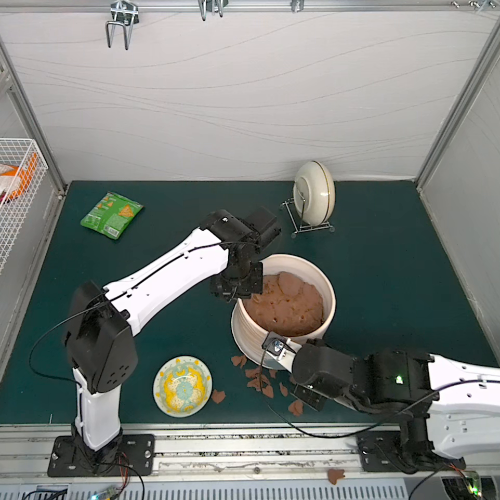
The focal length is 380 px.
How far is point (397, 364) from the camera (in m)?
0.501
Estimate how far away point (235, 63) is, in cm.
95.2
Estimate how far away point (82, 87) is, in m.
1.018
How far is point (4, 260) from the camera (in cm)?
66.6
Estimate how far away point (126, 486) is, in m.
0.714
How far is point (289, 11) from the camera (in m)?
0.809
